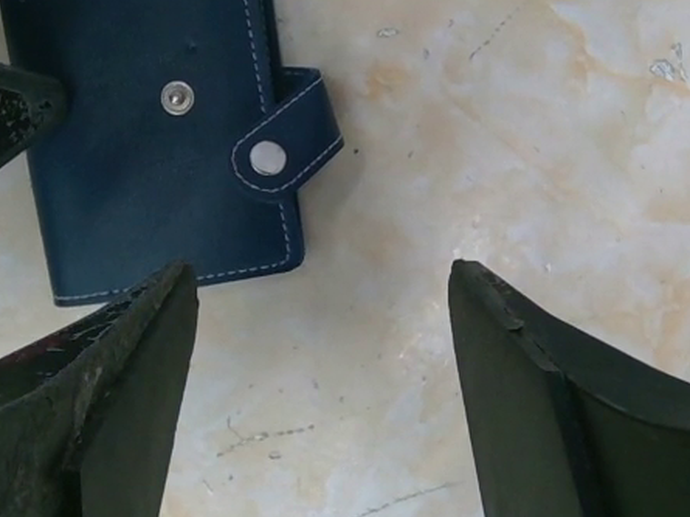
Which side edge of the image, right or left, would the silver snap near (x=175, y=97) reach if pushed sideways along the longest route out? Right.
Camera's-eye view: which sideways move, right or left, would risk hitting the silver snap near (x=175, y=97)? Left.
